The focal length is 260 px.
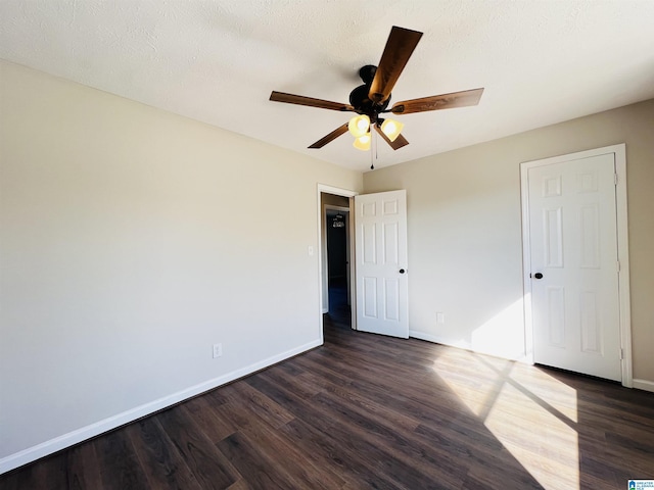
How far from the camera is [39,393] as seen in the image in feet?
5.34

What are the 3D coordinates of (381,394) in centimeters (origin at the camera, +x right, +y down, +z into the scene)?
(48, 130, 223)

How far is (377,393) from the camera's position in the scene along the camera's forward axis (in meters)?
2.25

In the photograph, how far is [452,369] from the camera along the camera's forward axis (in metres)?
2.65

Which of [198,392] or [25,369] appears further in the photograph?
[198,392]

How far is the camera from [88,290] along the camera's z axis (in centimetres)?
179

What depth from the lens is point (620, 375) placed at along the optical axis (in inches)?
89.6

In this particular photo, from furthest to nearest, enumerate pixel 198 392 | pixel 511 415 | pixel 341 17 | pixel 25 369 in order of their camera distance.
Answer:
pixel 198 392 > pixel 511 415 > pixel 25 369 > pixel 341 17

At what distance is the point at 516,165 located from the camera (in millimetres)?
2773

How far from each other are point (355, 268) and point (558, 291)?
2.35 m

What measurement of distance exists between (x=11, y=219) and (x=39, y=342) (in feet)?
2.57

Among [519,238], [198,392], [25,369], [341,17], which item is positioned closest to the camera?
[341,17]

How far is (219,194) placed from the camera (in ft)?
8.09

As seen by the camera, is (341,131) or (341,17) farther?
(341,131)

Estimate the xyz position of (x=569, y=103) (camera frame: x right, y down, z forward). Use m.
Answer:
(2.06, -1.20, 2.18)

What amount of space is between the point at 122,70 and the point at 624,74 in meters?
3.46

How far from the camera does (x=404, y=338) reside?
3533 mm

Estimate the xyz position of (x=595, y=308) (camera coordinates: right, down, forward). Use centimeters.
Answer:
(249, 59, 238)

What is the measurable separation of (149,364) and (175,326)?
1.06ft

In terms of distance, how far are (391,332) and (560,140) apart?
2.89m

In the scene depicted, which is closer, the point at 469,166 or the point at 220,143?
the point at 220,143

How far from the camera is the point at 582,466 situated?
147cm

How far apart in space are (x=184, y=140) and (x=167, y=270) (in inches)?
45.0
